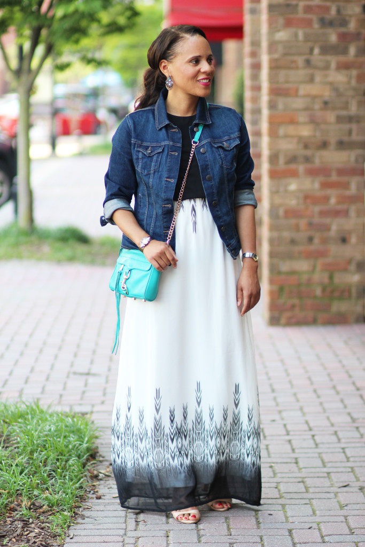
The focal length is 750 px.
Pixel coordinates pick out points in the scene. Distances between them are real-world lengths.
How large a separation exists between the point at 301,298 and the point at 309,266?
280 millimetres

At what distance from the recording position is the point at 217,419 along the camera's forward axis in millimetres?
3064

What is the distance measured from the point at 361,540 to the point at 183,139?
1.78 meters

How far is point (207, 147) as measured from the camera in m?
2.93

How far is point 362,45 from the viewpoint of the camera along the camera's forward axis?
6008 mm

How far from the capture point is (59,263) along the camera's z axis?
29.5 ft

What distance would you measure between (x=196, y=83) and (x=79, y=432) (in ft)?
6.41

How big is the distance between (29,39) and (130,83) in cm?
4237

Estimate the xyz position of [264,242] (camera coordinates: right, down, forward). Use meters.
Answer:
(0.70, -0.26, 6.34)

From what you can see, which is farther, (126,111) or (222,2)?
(126,111)

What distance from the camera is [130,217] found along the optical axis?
2.97 meters

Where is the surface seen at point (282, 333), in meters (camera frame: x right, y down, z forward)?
(0.83, 0.49, 6.17)

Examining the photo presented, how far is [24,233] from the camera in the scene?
10000 mm

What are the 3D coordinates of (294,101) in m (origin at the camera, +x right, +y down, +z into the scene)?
(0.90, -1.39, 6.03)

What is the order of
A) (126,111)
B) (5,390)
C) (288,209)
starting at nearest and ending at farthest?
(5,390) → (288,209) → (126,111)

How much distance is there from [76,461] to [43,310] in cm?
351

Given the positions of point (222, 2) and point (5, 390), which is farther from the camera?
point (222, 2)

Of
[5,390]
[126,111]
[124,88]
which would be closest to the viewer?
[5,390]

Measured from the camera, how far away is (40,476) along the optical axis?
3463mm

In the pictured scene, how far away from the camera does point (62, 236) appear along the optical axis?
32.9 feet

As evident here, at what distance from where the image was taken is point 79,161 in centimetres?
2350

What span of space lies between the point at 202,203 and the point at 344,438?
1840 millimetres

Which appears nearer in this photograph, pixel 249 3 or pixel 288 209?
pixel 288 209
